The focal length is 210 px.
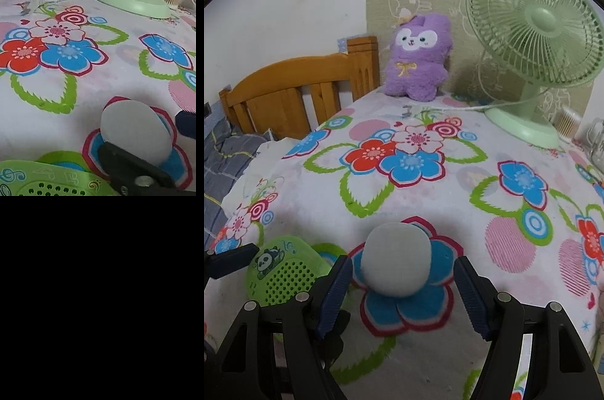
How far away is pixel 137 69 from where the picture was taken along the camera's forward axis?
0.220 m

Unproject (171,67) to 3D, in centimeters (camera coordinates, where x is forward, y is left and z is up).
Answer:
(24.3, -9.0, 3.9)

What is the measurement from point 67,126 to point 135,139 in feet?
0.161

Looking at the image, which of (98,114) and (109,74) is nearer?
(98,114)

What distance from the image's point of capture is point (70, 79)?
186mm

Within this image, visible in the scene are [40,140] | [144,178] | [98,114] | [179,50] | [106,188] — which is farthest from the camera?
[179,50]

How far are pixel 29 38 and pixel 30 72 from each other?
69 millimetres

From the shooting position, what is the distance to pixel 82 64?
0.677 feet

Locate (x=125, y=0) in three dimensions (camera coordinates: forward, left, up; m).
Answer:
(0.365, -0.061, 0.182)

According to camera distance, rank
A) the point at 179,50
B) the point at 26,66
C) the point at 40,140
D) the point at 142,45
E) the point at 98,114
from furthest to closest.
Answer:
the point at 179,50 → the point at 142,45 → the point at 26,66 → the point at 98,114 → the point at 40,140

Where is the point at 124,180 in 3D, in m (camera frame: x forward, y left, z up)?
(0.088, -0.013, -0.036)

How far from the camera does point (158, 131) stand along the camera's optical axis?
141mm

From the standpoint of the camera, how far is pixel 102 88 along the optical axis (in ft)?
0.608

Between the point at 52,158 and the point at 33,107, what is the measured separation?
4.6 centimetres

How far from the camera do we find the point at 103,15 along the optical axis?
0.321m

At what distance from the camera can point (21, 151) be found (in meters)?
0.125

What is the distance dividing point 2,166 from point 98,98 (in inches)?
3.78

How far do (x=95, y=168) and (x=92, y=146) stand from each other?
0.017m

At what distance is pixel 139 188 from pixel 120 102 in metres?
0.080

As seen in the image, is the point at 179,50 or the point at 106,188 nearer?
the point at 106,188

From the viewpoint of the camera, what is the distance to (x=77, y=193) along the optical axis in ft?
0.347

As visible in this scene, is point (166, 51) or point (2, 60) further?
point (166, 51)

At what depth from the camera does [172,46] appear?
11.48 inches
